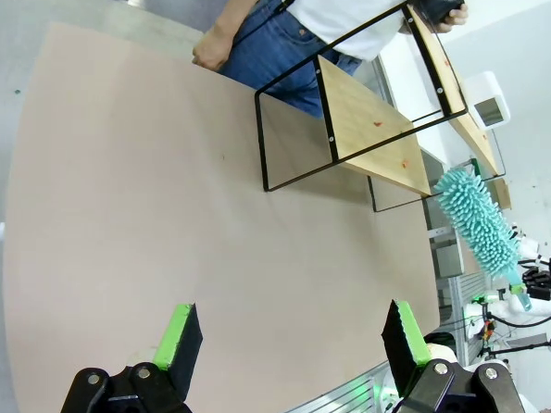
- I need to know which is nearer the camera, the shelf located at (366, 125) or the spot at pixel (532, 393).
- The shelf located at (366, 125)
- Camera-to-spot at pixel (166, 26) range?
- Around 145.3 centimeters
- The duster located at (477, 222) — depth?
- Around 61.0 centimeters
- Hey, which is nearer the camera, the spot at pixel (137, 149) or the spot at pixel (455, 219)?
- The spot at pixel (137, 149)
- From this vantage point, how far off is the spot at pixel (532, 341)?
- Around 185.8 centimeters
